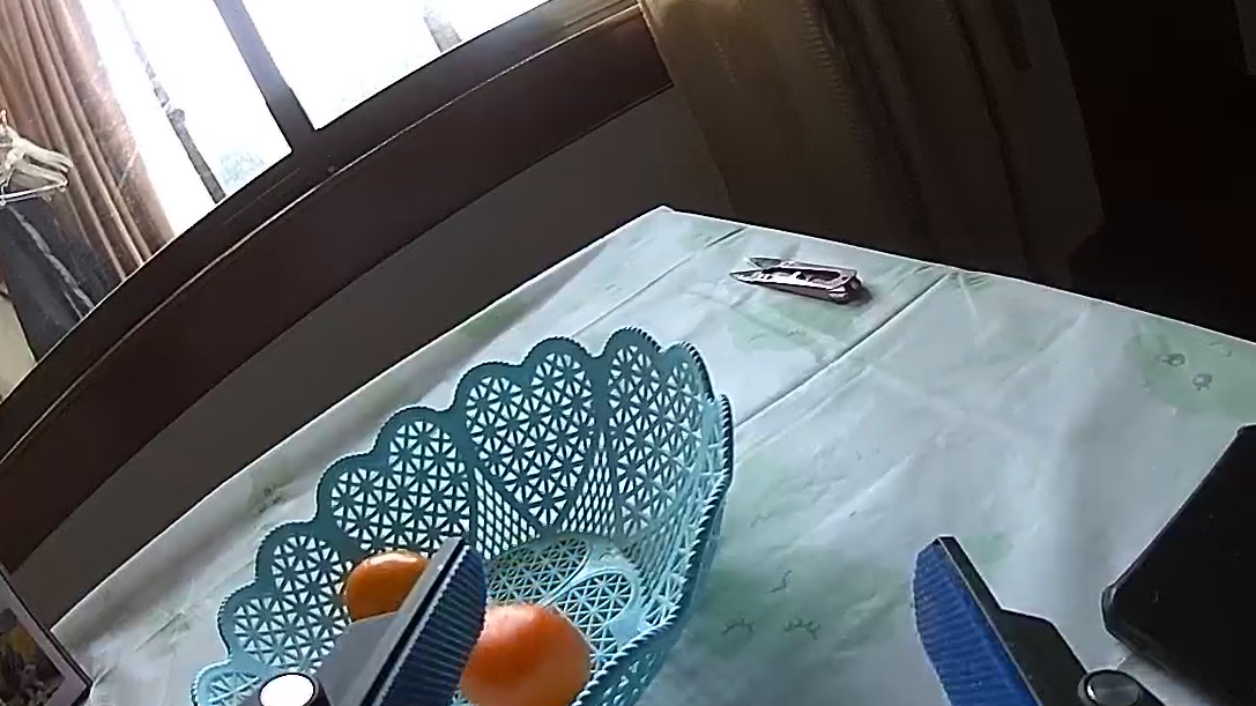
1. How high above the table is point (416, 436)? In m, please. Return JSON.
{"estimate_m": 0.046}
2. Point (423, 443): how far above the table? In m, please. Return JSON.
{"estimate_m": 0.042}
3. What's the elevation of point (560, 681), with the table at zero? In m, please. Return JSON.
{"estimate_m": 0.022}
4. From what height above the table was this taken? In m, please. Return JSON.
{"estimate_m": 0.156}
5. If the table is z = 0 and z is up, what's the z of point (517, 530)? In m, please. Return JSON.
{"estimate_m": 0.000}
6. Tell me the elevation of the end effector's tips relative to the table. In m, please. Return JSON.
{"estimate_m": 0.068}
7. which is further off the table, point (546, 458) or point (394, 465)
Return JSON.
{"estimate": "point (394, 465)"}
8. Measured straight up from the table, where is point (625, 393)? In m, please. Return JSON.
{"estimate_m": 0.036}
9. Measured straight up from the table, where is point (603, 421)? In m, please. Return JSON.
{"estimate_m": 0.027}
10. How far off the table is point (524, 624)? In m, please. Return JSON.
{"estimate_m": 0.034}
